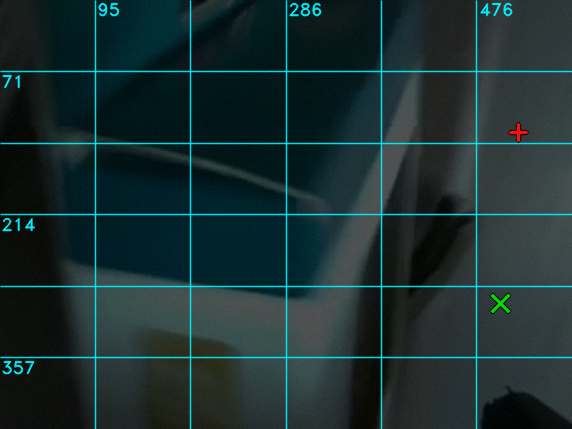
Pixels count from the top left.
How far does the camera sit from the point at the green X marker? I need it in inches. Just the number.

6.9

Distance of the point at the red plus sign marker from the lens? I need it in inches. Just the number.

6.6

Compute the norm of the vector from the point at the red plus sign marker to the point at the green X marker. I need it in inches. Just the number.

1.6

